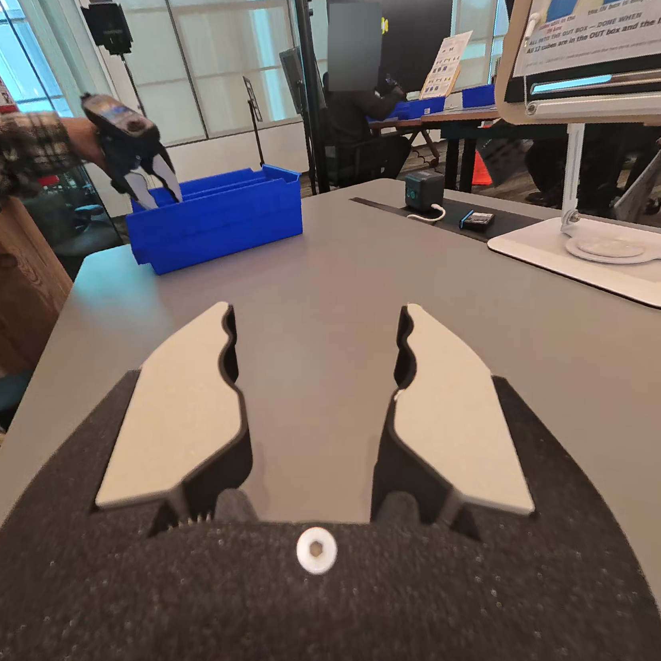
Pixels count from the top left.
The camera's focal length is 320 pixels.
Compute the depth of the instruction sheet @ (616,7) in camera coordinates. I need it in centimetres.
Answer: Approx. 29.1 cm
Depth to the grey table @ (351,276), please. I need it in centimetres.
Answer: Approx. 43.1 cm
Could you work out the distance between the grey table @ (351,276) and the stand @ (599,260)? I need it in centimetres.
Answer: Approx. 28.1 cm
